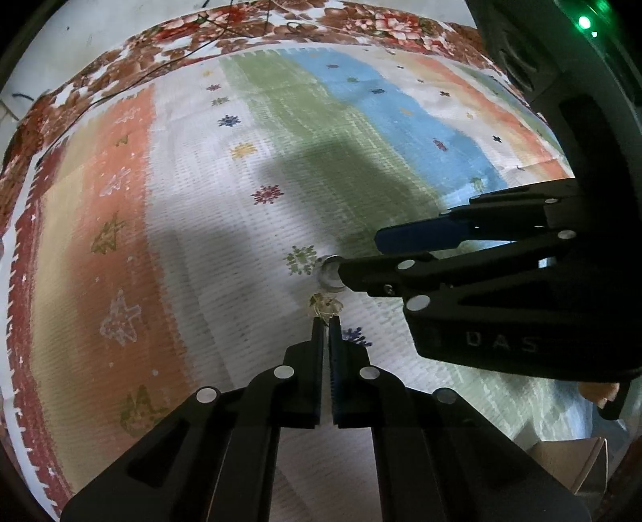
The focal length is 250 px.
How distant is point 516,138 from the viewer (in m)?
0.293

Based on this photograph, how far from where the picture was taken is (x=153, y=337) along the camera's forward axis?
0.118m

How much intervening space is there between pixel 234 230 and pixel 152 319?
80mm

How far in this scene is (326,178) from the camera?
0.605 ft

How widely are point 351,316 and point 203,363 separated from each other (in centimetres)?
9.0

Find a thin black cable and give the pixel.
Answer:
(132, 82)

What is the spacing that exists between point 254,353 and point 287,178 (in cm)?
12.8

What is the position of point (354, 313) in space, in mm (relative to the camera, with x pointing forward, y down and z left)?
(141, 28, -17)

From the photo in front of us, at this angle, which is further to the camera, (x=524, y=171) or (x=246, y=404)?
(x=524, y=171)

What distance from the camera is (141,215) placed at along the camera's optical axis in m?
0.151

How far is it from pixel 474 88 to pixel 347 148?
481 millimetres

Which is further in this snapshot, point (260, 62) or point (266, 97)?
point (260, 62)

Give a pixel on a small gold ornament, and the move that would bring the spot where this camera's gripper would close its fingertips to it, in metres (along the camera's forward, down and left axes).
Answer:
(324, 306), offset (0.010, -0.011, 0.000)

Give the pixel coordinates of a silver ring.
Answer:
(331, 274)

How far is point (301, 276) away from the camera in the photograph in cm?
14.8

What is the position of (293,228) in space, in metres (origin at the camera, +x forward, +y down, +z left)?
(0.161, -0.024, 0.021)

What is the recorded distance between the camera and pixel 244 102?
0.744ft

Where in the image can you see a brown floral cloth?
(353, 19)

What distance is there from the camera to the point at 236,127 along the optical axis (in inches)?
8.05

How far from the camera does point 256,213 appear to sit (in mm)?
163

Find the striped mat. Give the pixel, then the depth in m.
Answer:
(224, 225), 0.156 m
